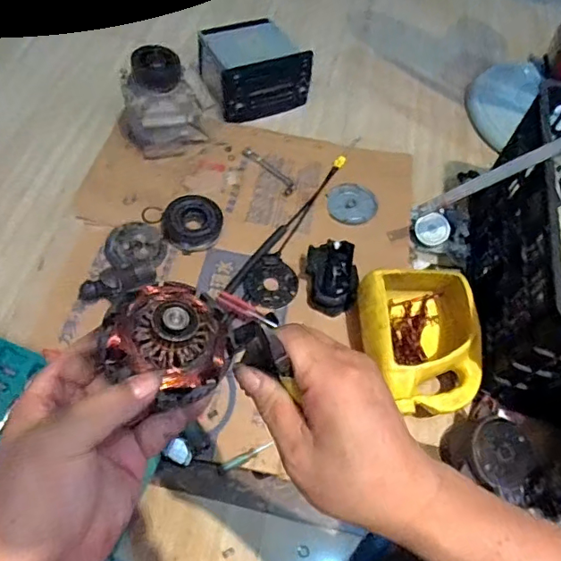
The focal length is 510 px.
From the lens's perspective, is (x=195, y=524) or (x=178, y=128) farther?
(x=178, y=128)

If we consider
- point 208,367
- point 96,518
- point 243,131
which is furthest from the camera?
point 243,131

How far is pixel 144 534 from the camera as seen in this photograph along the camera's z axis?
2.218 ft

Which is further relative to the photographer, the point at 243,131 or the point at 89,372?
the point at 243,131

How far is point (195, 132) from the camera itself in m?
1.08

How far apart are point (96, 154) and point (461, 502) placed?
3.260ft

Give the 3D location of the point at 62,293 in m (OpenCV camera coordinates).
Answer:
(-0.363, 0.022, 0.851)

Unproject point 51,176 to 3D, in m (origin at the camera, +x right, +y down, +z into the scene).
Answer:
(-0.456, -0.207, 1.013)

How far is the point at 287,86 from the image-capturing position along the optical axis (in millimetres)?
1130

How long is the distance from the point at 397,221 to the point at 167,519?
664mm

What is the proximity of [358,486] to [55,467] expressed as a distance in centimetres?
14.4

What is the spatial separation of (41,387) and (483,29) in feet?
5.33

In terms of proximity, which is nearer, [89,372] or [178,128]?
[89,372]

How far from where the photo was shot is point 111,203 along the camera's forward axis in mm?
965

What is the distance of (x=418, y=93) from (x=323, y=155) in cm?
34.6

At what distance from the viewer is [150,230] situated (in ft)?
3.07

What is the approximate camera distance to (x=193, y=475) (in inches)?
29.20

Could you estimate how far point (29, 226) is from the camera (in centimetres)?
93.1

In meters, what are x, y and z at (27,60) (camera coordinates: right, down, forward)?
(-0.579, -0.504, 1.165)

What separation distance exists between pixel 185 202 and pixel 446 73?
0.82m

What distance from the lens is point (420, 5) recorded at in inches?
57.26

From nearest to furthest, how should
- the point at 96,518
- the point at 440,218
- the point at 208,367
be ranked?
the point at 96,518 < the point at 208,367 < the point at 440,218

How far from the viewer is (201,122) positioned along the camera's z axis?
3.615ft
